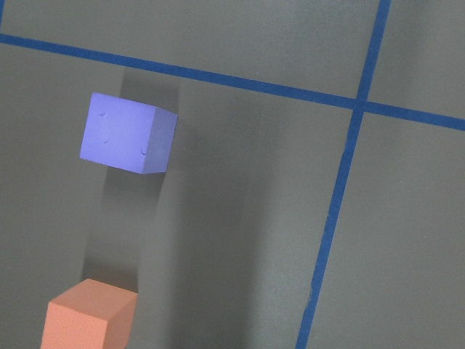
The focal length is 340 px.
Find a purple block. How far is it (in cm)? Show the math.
Pixel: (128, 134)
Opposite edges: (85, 125), (170, 145)
Span in pixels = sqrt((170 - 85)**2 + (145 - 125)**2) = 87 px
Real span ~ 8.0 cm
Distance = focal length * real span / span in pixels = 340 * 8.0 / 87 = 31.3 cm
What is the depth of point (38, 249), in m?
0.379
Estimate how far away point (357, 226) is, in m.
0.324
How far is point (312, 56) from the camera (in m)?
0.323
